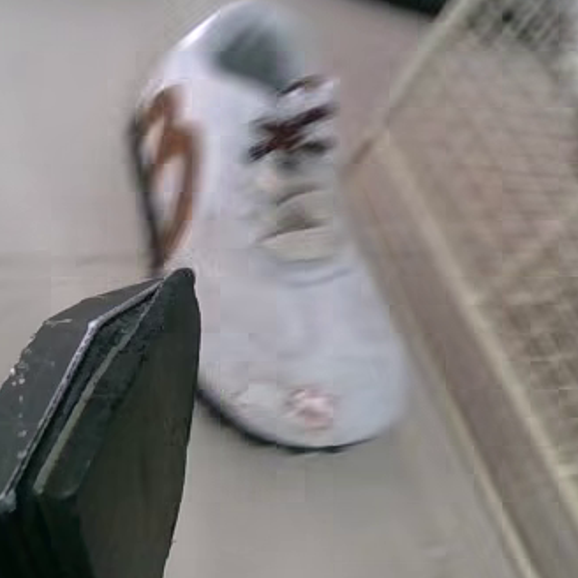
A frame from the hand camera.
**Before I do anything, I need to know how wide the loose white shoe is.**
approx. 2.9 inches

